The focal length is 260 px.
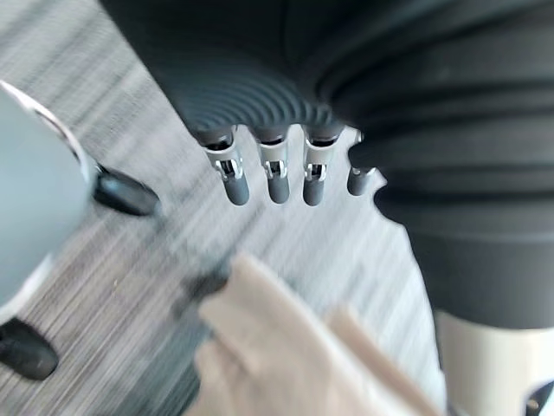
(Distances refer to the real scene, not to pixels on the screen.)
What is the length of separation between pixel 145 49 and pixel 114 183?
19.43 inches

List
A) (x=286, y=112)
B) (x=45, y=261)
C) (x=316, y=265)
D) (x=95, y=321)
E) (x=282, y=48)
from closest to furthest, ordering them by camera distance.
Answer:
(x=282, y=48)
(x=286, y=112)
(x=45, y=261)
(x=95, y=321)
(x=316, y=265)

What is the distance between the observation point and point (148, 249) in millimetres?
529

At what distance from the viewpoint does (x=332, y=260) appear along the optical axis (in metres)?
0.699

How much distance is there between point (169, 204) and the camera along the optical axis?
546mm

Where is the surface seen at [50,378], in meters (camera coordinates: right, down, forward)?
(-0.417, 0.289, 0.463)

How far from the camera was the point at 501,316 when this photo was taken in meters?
0.063

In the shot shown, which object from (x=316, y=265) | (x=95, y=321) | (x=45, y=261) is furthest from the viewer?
(x=316, y=265)

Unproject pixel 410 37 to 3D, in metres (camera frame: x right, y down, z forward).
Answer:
(0.024, -0.033, 0.049)

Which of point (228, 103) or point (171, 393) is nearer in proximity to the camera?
point (228, 103)

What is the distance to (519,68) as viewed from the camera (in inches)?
1.75

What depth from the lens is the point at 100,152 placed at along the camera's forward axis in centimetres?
49.5

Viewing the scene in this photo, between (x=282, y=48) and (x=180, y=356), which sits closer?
(x=282, y=48)

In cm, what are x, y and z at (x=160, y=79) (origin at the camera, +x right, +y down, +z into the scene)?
(-3.6, -4.0, 7.7)

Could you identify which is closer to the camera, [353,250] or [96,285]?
[96,285]

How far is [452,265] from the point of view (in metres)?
0.065

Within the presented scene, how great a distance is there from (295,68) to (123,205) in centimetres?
52.7

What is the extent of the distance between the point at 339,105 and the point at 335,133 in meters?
0.053

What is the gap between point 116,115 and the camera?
505mm

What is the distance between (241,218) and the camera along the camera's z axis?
604 mm

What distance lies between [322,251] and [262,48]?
647 millimetres

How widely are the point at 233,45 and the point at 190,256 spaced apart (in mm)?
547

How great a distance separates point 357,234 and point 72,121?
68.2cm
